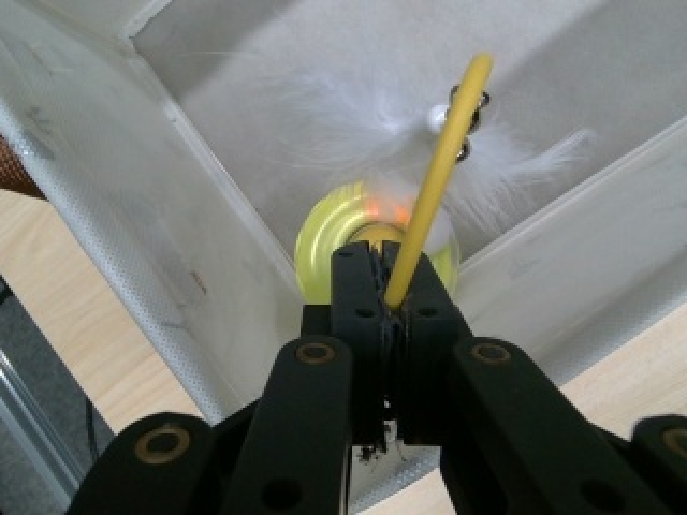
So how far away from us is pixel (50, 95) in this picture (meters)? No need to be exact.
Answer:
0.17
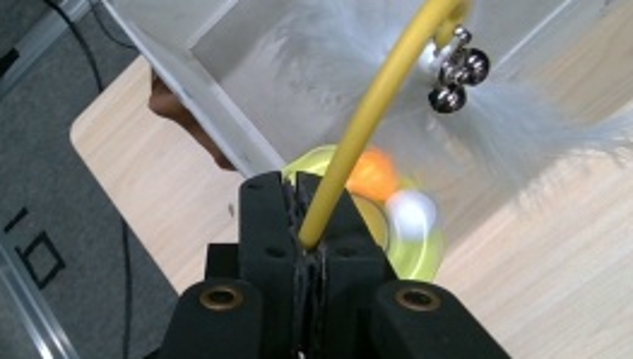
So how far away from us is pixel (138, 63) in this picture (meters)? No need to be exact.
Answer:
0.61
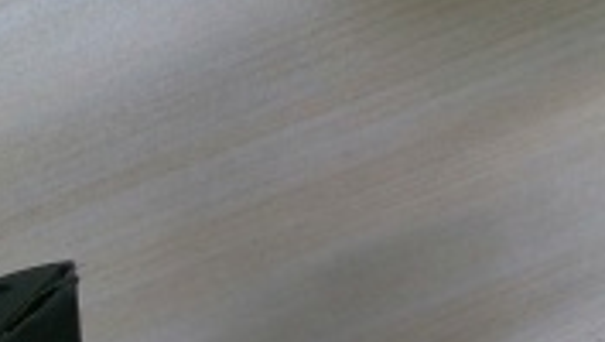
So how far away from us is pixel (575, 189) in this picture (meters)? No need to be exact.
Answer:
0.14
